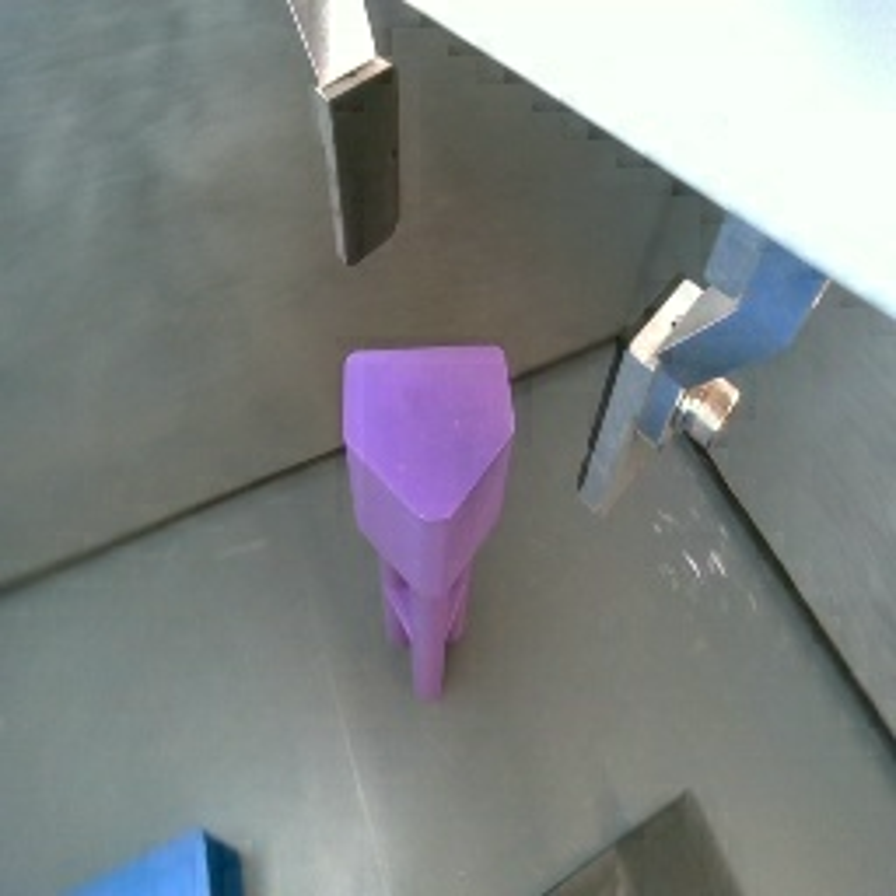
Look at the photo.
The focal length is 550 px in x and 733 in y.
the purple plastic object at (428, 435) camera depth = 167 millimeters
